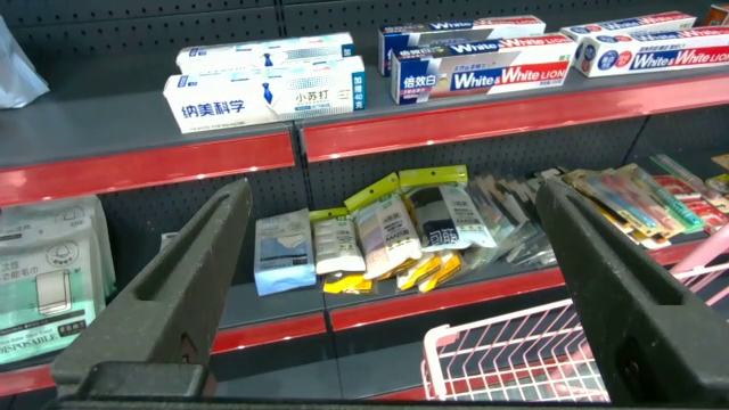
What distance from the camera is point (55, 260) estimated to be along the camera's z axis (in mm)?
699

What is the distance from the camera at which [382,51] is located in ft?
1.643

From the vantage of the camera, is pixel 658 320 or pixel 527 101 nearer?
pixel 658 320

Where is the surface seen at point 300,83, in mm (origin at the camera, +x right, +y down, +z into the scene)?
(-64, -134, 409)

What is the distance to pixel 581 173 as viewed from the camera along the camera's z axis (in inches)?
36.74

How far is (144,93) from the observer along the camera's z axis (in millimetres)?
507

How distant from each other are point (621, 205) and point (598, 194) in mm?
51

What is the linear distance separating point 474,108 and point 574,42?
0.142m

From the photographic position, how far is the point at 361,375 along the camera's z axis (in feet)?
3.305

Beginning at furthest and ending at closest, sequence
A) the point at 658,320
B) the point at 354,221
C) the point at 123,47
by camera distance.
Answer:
1. the point at 354,221
2. the point at 123,47
3. the point at 658,320

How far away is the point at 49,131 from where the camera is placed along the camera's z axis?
1.459ft

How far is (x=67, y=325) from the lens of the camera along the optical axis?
68.1 cm

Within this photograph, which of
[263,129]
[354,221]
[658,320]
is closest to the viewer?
[658,320]

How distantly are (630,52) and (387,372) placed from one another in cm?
87.6

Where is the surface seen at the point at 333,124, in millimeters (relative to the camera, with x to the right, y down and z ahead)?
(-30, -94, 430)

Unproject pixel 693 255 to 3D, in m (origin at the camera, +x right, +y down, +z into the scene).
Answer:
(0.445, 0.065, 0.499)

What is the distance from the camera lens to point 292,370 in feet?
3.337

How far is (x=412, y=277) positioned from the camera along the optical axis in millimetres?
722

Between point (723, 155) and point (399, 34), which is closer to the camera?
point (399, 34)

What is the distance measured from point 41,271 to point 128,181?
1.479ft

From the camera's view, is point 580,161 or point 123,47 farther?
point 580,161

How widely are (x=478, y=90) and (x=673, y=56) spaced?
28.0 cm

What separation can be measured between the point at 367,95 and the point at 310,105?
8.5 cm
